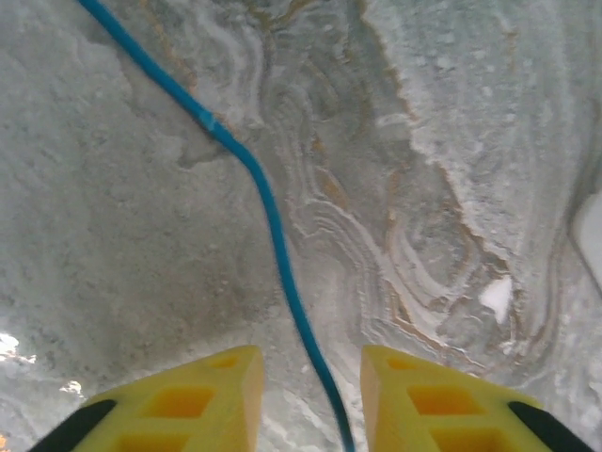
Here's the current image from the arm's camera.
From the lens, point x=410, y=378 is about 72 mm away.
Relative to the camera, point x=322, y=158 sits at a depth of 105 mm.
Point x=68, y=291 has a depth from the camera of 84 mm.
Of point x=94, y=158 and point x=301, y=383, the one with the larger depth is point x=301, y=383.
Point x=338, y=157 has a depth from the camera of 107 mm.
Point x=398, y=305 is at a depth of 129 mm.
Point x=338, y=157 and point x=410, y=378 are 62 mm apart.
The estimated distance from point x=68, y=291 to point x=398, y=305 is 99 mm.
